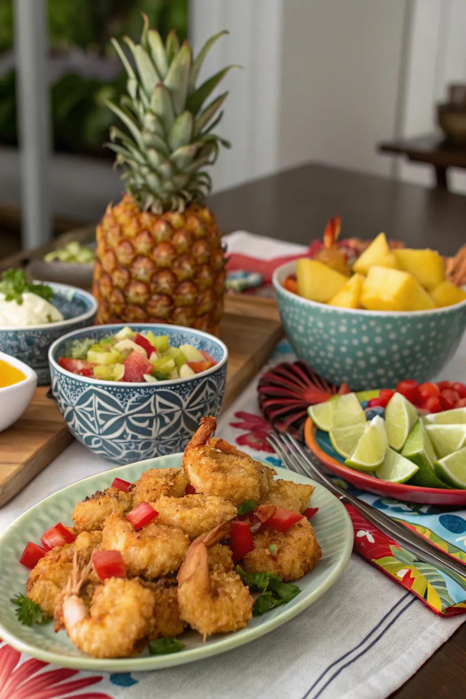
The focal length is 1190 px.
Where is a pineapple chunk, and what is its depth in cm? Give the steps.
Location: (393, 291)
Opposite edges: (362, 284), (433, 301)
Size in the image = √((433 − 362)² + (301 − 284)²) = 73 px
Real size ≈ 6.2 cm
Distance = focal length × real size / size in the image = 1190 × 6.2 / 73 = 101.1 cm
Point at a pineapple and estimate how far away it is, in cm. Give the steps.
Location: (162, 191)
Opposite edges: (159, 320), (170, 32)
Size in the image = √((170 − 159)² + (320 − 32)²) = 288 px
Real size ≈ 26.3 cm
Distance = focal length × real size / size in the image = 1190 × 26.3 / 288 = 108.7 cm
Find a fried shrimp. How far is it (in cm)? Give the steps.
Location: (211, 590)
Opposite edges: (198, 537), (222, 632)
Size in the image = √((222 − 198)² + (632 − 537)²) = 98 px
Real size ≈ 5.9 cm
Distance = focal length × real size / size in the image = 1190 × 5.9 / 98 = 71.6 cm
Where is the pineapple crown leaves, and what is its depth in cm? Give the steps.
Location: (167, 122)
Opposite edges: (146, 15), (167, 210)
Size in the image = √((167 − 146)² + (210 − 15)²) = 196 px
Real size ≈ 17.8 cm
Distance = focal length × real size / size in the image = 1190 × 17.8 / 196 = 108.1 cm
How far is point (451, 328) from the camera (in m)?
1.044
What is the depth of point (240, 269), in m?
1.381
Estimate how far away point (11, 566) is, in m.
0.769
